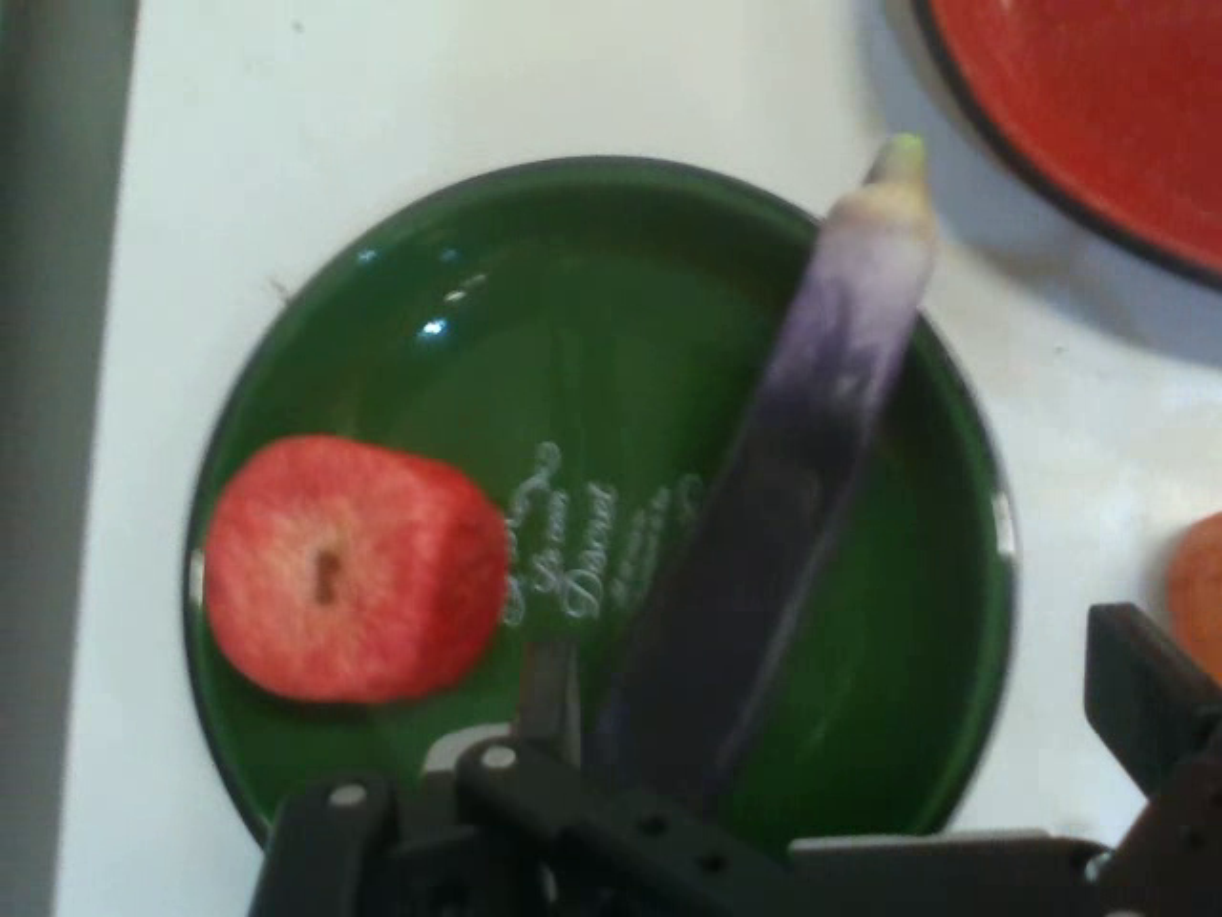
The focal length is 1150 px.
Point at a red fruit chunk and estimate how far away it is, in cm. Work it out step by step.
Pixel: (352, 566)
Edge pixels: (203, 569), (506, 569)
Apparent size = 506 - 203 = 303 px
Actual size: about 7.7 cm
Depth = focal length * actual size / apparent size = 1150 * 7.7 / 303 = 29.2 cm
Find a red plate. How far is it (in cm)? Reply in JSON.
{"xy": [1089, 94], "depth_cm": 32.2}
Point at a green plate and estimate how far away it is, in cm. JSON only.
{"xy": [573, 327], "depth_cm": 33.7}
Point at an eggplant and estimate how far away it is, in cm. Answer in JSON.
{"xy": [800, 476], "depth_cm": 26.8}
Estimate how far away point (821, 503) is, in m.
0.267
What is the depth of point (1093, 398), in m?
0.310
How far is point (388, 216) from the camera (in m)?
0.361
